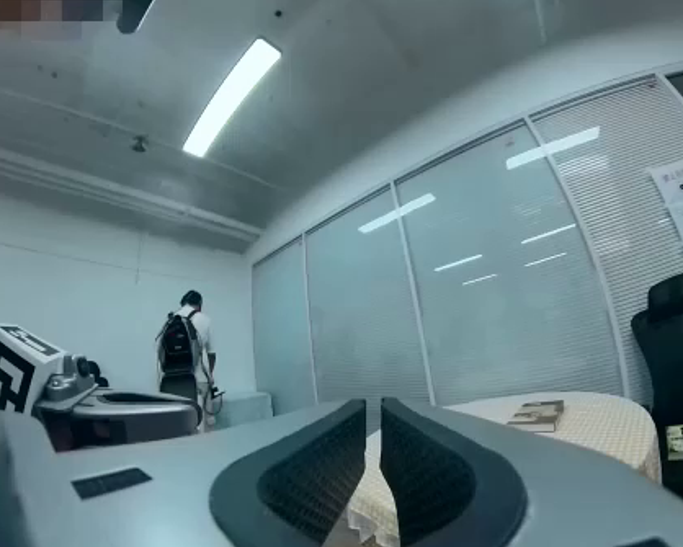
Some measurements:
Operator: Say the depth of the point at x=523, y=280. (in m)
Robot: It's about 1.125 m away.
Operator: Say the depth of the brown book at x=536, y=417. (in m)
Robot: It's about 0.584 m away.
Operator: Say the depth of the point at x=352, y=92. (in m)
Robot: It's about 2.182 m away.
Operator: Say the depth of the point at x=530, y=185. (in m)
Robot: It's about 1.158 m away.
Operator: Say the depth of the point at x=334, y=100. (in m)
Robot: It's about 2.260 m away.
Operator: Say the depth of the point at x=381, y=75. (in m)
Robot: It's about 2.021 m away.
